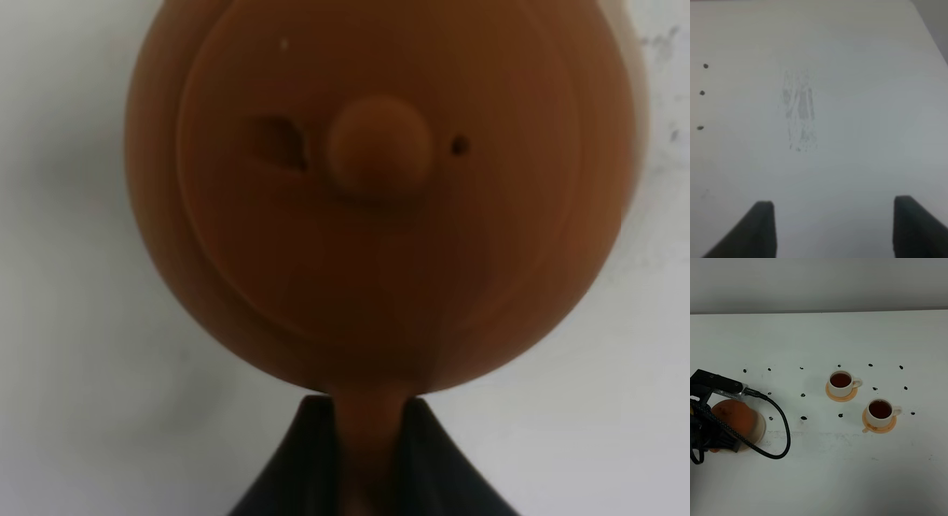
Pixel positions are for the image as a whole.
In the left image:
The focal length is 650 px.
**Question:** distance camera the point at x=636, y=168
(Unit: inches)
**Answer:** 7.0 in

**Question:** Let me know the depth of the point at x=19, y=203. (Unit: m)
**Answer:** 0.183 m

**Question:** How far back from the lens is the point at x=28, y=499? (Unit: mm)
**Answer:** 191 mm

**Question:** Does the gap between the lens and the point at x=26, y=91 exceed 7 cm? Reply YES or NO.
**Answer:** YES

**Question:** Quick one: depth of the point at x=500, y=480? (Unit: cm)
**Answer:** 19.4 cm

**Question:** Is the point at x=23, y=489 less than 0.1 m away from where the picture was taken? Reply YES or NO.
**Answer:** NO

